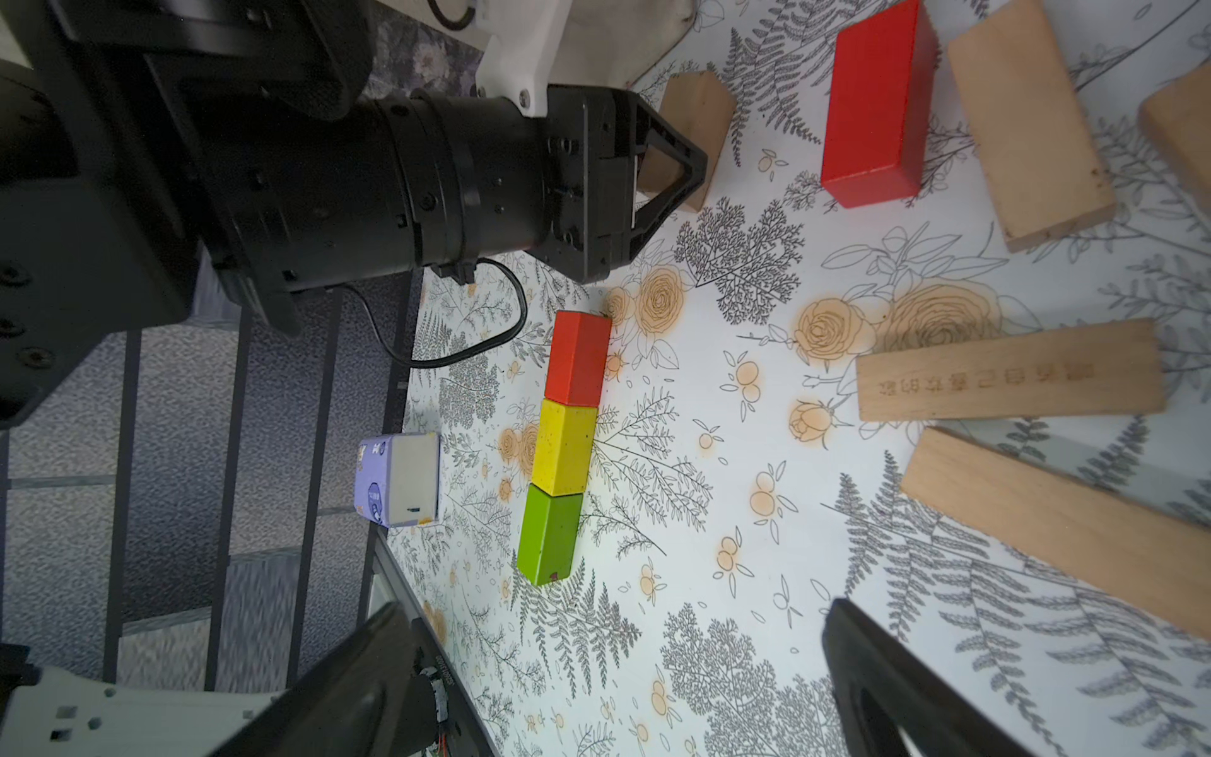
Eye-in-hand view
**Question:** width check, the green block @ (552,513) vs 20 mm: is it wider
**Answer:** Yes

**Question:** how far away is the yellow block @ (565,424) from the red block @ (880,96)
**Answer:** Approx. 225 mm

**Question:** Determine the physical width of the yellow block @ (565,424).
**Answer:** Approx. 39 mm

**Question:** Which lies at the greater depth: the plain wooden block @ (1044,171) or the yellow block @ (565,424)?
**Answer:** The yellow block

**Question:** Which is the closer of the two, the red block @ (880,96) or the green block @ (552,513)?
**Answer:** The red block

